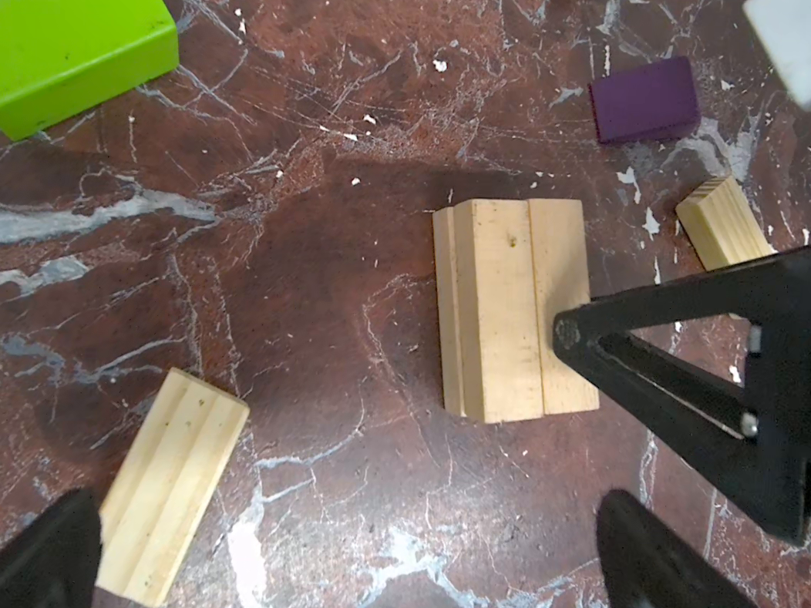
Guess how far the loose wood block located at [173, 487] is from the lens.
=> Estimated at 16.3 cm.
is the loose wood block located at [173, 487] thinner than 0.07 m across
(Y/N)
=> Y
